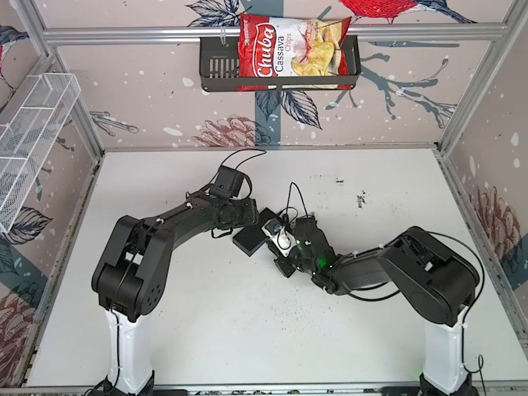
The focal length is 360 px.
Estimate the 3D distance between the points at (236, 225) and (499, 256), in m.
0.744
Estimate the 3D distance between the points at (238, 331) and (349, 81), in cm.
67.3
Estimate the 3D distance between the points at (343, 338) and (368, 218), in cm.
36.1
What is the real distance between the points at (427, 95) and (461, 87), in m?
0.096
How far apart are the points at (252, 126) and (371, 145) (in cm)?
43.2
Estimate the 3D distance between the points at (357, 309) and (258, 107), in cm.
67.0
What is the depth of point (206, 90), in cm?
94.9
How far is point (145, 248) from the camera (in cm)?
57.7
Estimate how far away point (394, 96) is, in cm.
115.8
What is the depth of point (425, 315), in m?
0.545
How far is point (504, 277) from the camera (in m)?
0.990
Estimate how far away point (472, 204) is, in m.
1.145
